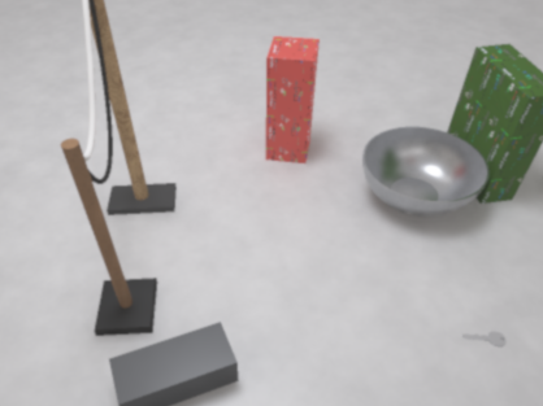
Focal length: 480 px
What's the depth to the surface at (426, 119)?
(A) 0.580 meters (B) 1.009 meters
B
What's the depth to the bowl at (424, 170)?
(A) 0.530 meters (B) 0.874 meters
B
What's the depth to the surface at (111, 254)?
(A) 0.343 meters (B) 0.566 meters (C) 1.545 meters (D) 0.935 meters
B
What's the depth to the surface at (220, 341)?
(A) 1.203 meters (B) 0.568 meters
B
